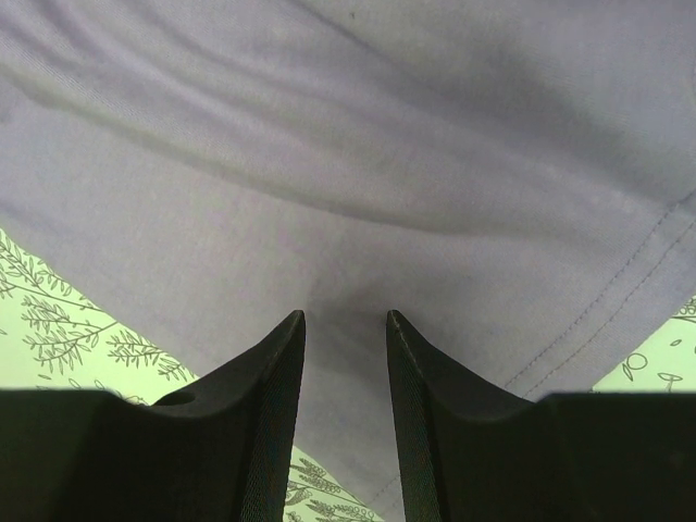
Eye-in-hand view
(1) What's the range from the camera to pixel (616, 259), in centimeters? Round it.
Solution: Depth: 13cm.
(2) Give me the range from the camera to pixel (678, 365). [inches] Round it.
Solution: 5in from the camera.
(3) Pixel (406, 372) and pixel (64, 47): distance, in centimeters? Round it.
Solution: Best guess: 16cm.
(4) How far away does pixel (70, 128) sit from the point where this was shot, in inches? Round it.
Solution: Somewhere near 7in.
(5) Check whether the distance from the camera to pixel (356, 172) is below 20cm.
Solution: Yes
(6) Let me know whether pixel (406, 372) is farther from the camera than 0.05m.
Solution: Yes
